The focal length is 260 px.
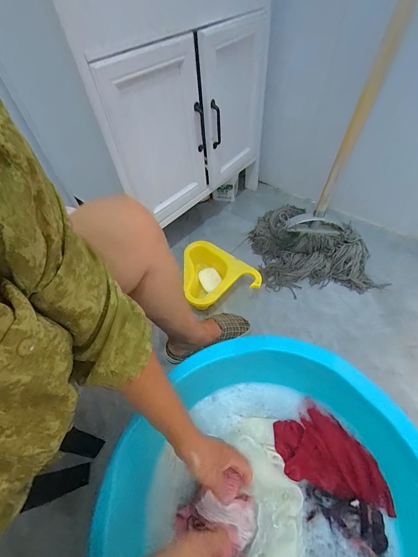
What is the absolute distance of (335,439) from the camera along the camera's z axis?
47.4cm

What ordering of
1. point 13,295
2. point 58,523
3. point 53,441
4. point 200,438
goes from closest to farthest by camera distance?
point 13,295, point 53,441, point 200,438, point 58,523

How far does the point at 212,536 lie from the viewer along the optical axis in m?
0.360

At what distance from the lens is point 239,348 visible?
0.472 meters

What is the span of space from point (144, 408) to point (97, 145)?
20.79 inches

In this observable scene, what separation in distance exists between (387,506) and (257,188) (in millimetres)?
1036

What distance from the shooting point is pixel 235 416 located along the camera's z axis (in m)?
0.513

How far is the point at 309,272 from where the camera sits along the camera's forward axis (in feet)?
2.615

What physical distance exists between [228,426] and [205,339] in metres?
0.189

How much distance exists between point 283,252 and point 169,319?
47.1 centimetres

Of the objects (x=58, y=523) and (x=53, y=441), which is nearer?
(x=53, y=441)

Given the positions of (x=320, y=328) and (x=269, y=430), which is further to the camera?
(x=320, y=328)

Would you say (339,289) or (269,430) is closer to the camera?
(269,430)

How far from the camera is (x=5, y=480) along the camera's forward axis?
22.2 centimetres

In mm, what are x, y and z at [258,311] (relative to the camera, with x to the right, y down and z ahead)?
(140, 93, 743)

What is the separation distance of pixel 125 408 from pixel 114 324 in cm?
41.5

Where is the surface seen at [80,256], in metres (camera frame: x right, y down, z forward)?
(-0.119, -0.021, 0.242)

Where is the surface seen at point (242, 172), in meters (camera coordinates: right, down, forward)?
(0.128, -0.406, 1.007)

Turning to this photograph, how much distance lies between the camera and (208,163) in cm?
82.6

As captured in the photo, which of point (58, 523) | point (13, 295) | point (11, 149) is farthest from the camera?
point (58, 523)

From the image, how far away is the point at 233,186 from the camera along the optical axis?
1038 mm

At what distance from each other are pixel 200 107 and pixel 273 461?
2.574 ft

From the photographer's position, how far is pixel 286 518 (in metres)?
0.415
